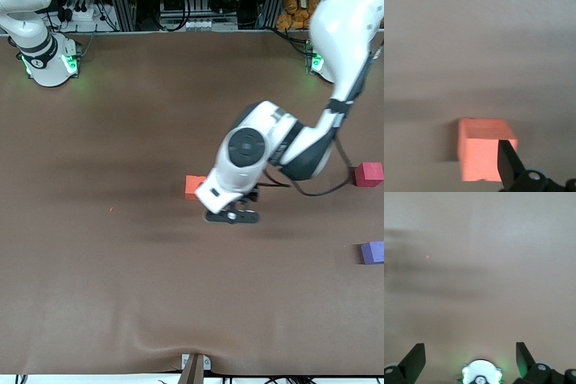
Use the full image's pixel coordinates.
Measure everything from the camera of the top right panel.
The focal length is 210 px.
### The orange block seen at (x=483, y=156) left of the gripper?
No.

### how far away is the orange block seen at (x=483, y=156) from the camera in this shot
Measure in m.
0.259

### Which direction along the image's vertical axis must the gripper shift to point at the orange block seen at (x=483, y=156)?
down

